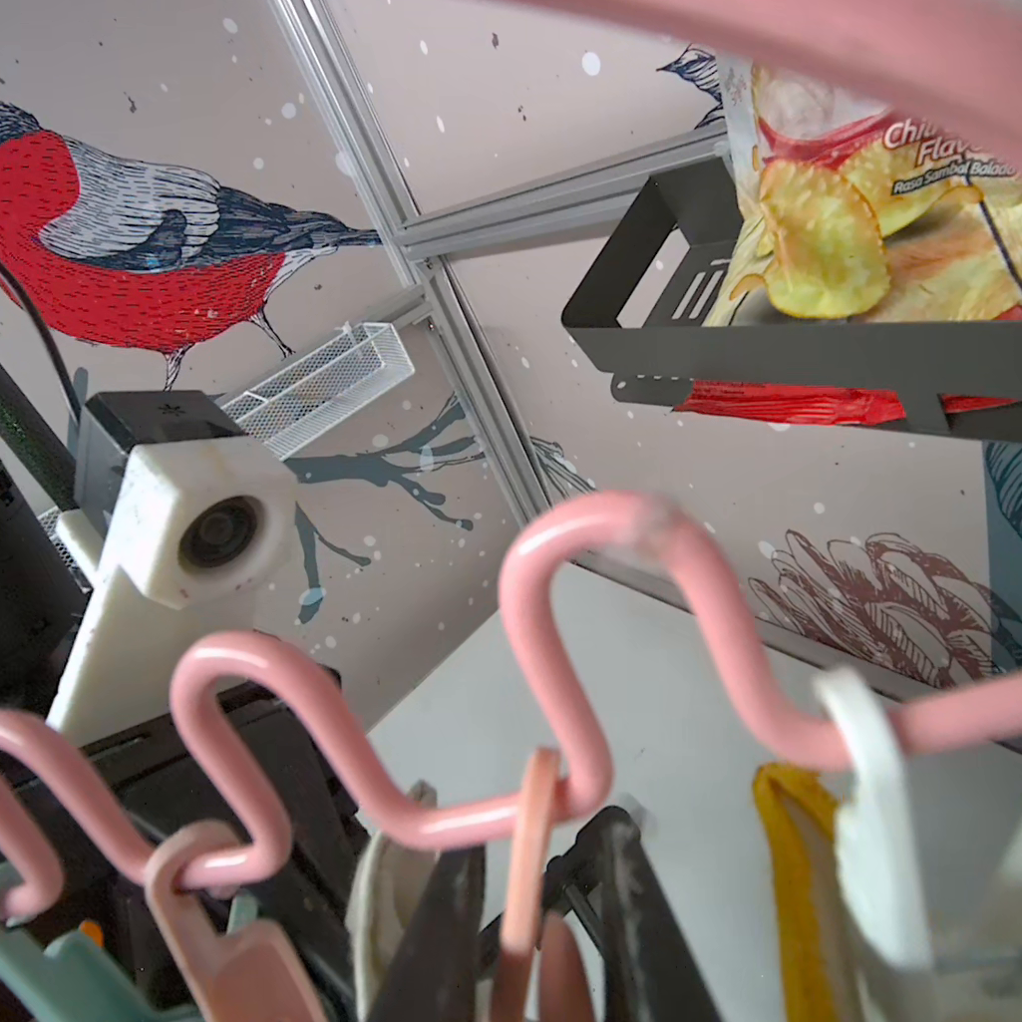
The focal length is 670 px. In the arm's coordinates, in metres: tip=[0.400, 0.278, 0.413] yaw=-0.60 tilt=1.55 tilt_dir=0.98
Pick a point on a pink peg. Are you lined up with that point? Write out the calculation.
Pink peg: pixel (520, 907)
Spot straight below the gripper: (539, 857)
Offset right in the picture ≈ 0.002 m
Offset up in the picture ≈ -0.013 m
Picture right, in the arm's axes = (cos(yaw), sin(yaw)) = (cos(-0.60), sin(-0.60)) = (0.825, -0.565)
Picture up, in the arm's axes = (-sin(yaw), cos(yaw)) = (0.565, 0.825)
Move = offset right × picture right + offset up × picture up = 0.002 × (0.825, -0.565) + (-0.013) × (0.565, 0.825) = (-0.006, -0.012) m
Target = tip + move = (0.400, 0.278) + (-0.006, -0.012) = (0.394, 0.266) m
Distance to move = √((-0.006)² + (-0.012)²) = 0.013 m
Lined up (within 0.02 m)? 0.013 < 0.02, so yes
